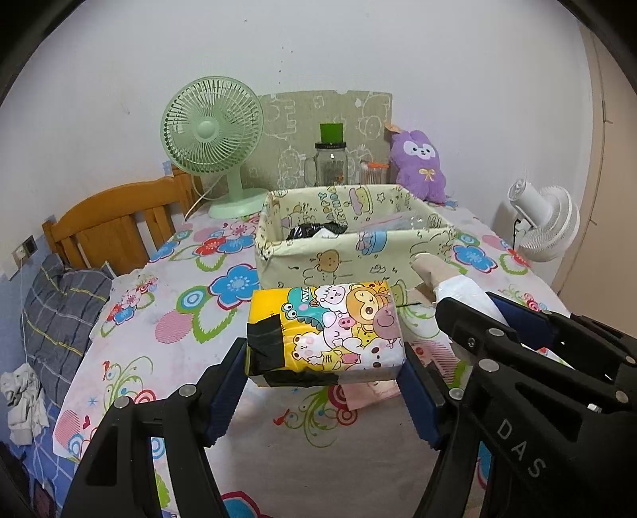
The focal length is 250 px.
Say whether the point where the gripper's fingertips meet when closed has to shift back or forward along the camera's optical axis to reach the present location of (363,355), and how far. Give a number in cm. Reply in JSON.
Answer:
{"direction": "back", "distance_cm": 2.9}

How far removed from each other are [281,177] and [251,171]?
3.49 inches

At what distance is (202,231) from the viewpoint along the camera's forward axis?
1.544ft

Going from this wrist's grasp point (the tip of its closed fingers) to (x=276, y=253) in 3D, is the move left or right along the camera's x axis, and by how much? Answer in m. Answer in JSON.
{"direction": "left", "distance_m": 0.035}

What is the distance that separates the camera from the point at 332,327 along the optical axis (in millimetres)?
112

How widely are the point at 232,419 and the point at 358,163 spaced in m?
0.663

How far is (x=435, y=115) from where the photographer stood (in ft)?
1.764

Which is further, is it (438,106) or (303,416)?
(438,106)

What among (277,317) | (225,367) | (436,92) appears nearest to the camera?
(225,367)

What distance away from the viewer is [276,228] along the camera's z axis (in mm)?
295

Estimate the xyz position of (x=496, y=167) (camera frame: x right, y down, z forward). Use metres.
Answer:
(0.605, -0.383, 0.619)

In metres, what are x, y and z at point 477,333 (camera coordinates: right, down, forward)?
(0.066, 0.023, 0.087)

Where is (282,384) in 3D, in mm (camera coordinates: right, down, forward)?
(-18, 51, 109)

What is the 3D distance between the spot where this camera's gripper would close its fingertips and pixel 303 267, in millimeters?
92

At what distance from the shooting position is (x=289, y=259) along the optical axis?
0.203 m

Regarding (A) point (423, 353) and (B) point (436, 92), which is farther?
(B) point (436, 92)

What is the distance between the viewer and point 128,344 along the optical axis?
0.753 ft

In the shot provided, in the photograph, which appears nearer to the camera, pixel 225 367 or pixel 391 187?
pixel 225 367

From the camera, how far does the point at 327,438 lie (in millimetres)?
160

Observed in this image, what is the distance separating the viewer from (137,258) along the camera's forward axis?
729mm

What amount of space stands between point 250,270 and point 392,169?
473mm

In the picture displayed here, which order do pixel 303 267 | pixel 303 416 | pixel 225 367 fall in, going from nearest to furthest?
pixel 225 367, pixel 303 416, pixel 303 267

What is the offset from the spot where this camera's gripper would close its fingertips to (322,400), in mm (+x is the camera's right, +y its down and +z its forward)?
(2, 67, 57)

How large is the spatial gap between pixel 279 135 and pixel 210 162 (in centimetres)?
25.3

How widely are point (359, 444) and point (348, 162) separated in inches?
25.95

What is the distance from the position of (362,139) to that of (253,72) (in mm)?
360

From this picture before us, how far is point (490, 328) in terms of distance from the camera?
8.5 centimetres
